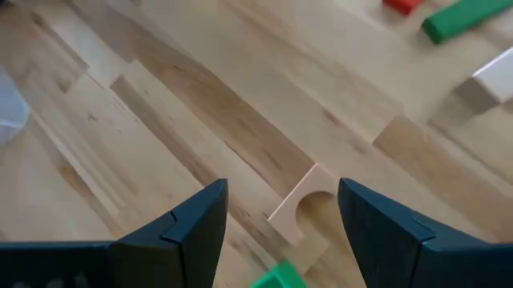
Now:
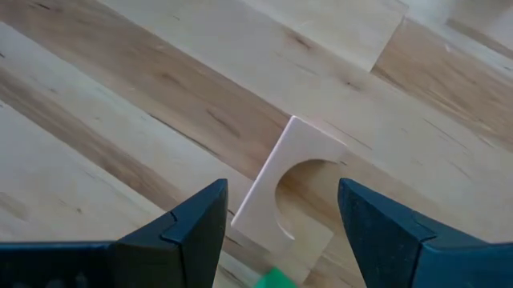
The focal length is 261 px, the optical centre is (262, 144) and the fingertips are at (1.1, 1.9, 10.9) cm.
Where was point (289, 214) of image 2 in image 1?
[304, 225]
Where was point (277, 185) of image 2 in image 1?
[298, 203]
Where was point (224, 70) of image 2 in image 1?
[279, 126]
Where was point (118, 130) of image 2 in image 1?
[205, 151]
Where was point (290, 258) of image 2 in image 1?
[298, 254]
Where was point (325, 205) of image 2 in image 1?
[327, 224]
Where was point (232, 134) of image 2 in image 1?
[277, 167]
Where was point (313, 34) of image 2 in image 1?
[339, 113]
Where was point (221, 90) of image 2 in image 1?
[275, 138]
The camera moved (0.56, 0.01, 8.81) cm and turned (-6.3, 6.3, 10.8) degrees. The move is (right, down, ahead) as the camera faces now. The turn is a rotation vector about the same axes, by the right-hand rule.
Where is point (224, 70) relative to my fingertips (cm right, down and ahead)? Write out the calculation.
Same point in image 1: (279, 126)
Lens distortion: small
Corrected for the turn = (279, 126) rotated by (6.3, -6.3, -10.8) degrees = (244, 97)
Parallax in y = 97 - 70 = 27 px
Pixels from centre = 97 - 144 = -47 px
Depth = (focal length * move down - pixels from centre * move ahead) / parallax = (261 * 0.01 - (-47) * 8.81) / 27 = (2.61 - (-414.07)) / 27 = 416.68 / 27 = 15.4 cm
Right of the camera = (x - centre x) * depth / focal length = (224 - 262) * 15.4 / 261 = -2.2 cm
Down from the camera = (y - centre y) * depth / focal length = (70 - 144) * 15.4 / 261 = -4.4 cm
Offset = (right, down, depth) - fingertips = (-2.2, -4.4, 15.4) - (1.1, 1.9, 10.9) = (-3.3, -6.3, 4.5) cm
Between the fingers? no
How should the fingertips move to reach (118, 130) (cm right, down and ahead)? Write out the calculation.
Same point in image 1: (205, 151)
Lens distortion: small
Corrected for the turn = (205, 151) rotated by (6.3, -6.3, -10.8) degrees = (174, 136)
Parallax in x = 174 - 118 = 56 px
Pixels from centre = 174 - 262 = -88 px
Depth = (focal length * move right - pixels from centre * move ahead) / parallax = (261 * 0.56 - (-88) * 8.81) / 56 = (146.16 - (-775.28)) / 56 = 921.44 / 56 = 16.5 cm
Right of the camera = (x - centre x) * depth / focal length = (118 - 262) * 16.5 / 261 = -9.1 cm
Down from the camera = (y - centre y) * depth / focal length = (130 - 144) * 16.5 / 261 = -0.9 cm
Offset = (right, down, depth) - fingertips = (-9.1, -0.9, 16.5) - (1.1, 1.9, 10.9) = (-10.2, -2.8, 5.6) cm
Between the fingers? no
